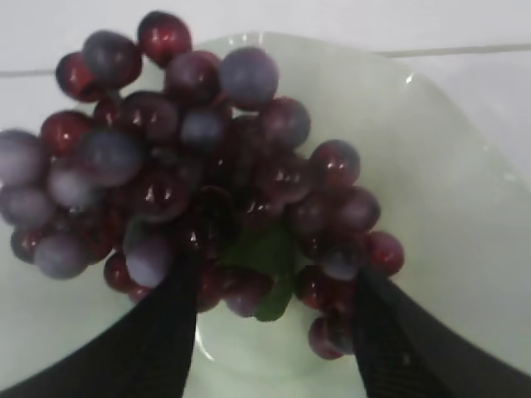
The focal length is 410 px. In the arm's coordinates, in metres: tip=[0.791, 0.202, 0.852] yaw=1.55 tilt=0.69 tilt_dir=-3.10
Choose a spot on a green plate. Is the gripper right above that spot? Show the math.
Green plate: pixel (449, 191)
Going straight down, the gripper lands at: (276, 298)
Gap right in the picture ≈ 0.075 m
Gap up in the picture ≈ 0.048 m
Picture right, in the arm's axes = (cos(yaw), sin(yaw)) = (cos(1.55), sin(1.55)) = (0.021, 1.000)
Picture up, in the arm's axes = (-sin(yaw), cos(yaw)) = (-1.000, 0.021)
Move = gap right × picture right + gap up × picture up = 0.075 × (0.021, 1.000) + 0.048 × (-1.000, 0.021) = (-0.046, 0.076) m
Goal = tip + move = (0.791, 0.202) + (-0.046, 0.076) = (0.745, 0.278) m
Length of the move = √((-0.046)² + 0.076²) = 0.089 m
Lined up (within 0.02 m)? 0.089 ≥ 0.02, so no
